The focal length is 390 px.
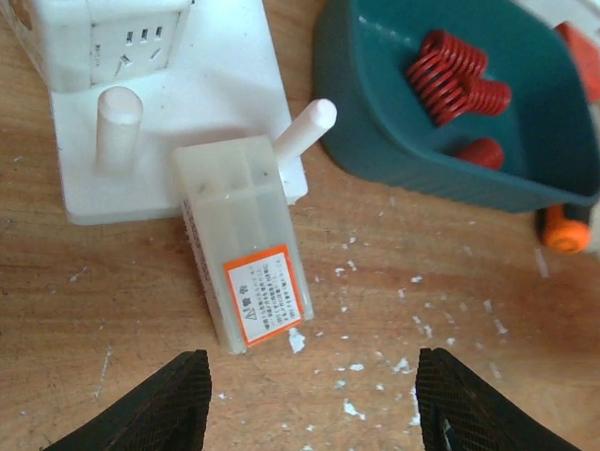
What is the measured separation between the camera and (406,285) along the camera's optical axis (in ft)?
0.84

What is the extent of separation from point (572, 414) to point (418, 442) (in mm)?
169

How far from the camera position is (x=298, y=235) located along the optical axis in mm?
228

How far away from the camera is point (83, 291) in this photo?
171mm

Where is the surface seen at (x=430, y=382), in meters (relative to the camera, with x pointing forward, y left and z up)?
(0.084, -0.029, -0.035)

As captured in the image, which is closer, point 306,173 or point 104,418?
point 104,418

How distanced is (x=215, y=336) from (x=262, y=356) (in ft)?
0.09

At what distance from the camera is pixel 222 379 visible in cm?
18.7

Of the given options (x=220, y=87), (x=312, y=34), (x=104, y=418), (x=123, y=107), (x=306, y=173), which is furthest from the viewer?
(x=312, y=34)

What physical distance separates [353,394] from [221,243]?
0.387 ft

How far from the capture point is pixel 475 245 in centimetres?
30.0

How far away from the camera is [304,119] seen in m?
0.17

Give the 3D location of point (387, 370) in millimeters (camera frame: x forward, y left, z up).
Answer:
(232, -54, -89)

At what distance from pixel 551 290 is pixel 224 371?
29.9cm

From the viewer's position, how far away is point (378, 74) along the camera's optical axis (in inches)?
11.61

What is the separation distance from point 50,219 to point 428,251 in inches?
9.00

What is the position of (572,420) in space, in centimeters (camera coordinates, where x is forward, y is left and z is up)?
(29.9, -22.1, -15.8)

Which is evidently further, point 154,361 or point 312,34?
point 312,34

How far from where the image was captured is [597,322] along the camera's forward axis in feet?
1.16

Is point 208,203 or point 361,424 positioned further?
point 361,424

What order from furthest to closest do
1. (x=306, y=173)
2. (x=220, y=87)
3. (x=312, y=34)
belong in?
(x=312, y=34) → (x=306, y=173) → (x=220, y=87)

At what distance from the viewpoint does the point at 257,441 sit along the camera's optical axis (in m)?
0.19

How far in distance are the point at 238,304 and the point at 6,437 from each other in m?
0.10
